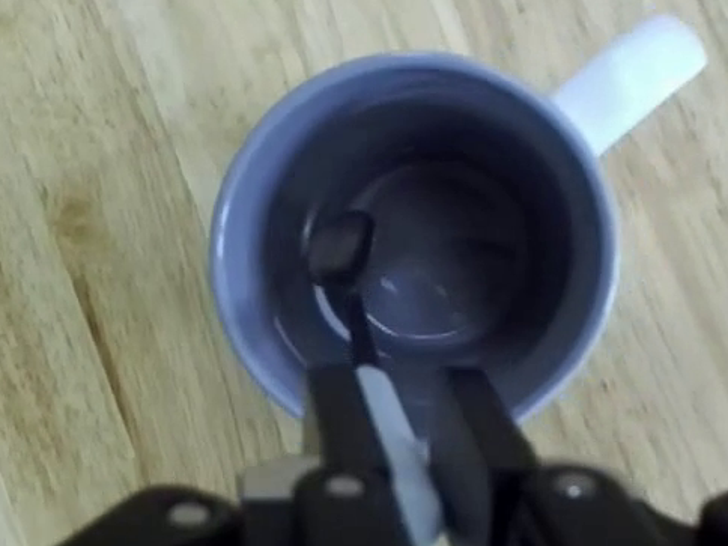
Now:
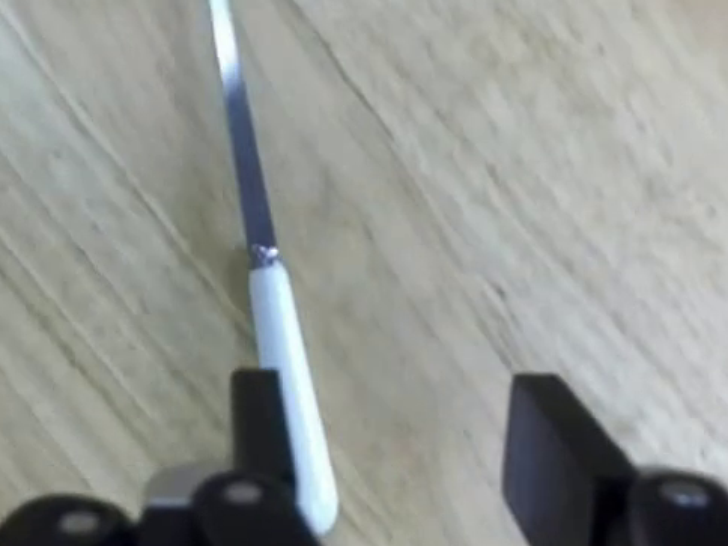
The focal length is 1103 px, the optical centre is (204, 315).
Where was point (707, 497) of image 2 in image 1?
on the gripper
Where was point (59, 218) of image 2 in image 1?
out of view
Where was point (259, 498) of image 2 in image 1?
on the gripper
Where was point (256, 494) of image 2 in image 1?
on the gripper
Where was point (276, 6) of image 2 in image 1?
out of view
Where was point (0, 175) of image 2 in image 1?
out of view
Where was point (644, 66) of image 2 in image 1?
out of view
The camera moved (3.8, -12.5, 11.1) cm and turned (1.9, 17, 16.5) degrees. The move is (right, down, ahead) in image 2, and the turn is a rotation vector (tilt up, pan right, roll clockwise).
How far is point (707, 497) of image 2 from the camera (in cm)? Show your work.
In image 1: it moves with the camera, so can't triangulate
Depth by eye ~ 12.6 cm
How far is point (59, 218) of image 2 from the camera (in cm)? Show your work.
In image 1: out of view, so can't triangulate
Depth by eye ~ 24.5 cm
